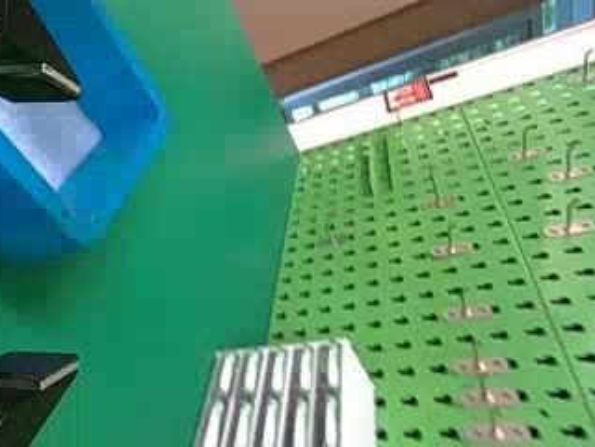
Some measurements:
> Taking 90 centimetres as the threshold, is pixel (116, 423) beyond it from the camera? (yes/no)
no
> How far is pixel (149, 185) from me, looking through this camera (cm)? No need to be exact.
59 centimetres
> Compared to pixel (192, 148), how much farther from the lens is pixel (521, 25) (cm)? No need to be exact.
202 centimetres
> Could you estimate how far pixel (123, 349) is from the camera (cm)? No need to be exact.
48 centimetres
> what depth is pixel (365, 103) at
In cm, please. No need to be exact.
171 centimetres
